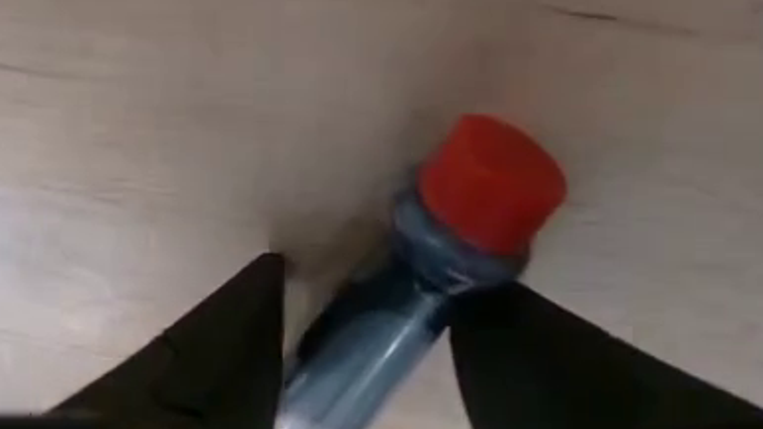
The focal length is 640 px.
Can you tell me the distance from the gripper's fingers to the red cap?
37 millimetres.

